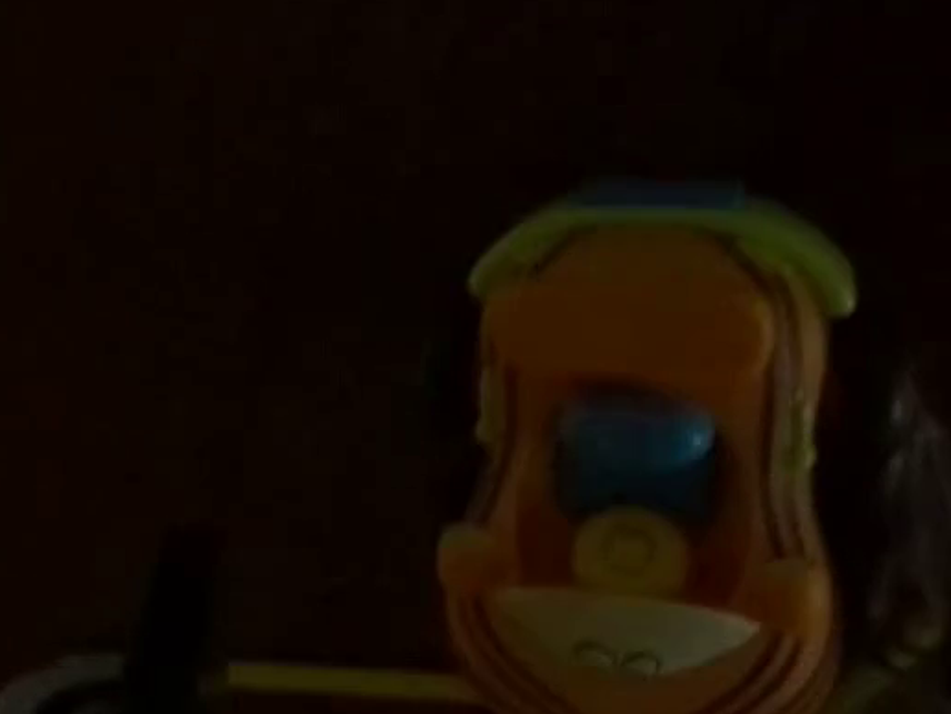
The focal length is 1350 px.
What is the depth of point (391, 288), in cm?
30.3
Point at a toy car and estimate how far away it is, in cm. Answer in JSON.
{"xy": [645, 497], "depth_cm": 23.8}
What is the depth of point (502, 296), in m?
0.245
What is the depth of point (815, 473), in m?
0.256
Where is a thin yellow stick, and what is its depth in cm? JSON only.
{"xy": [341, 683], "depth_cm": 33.1}
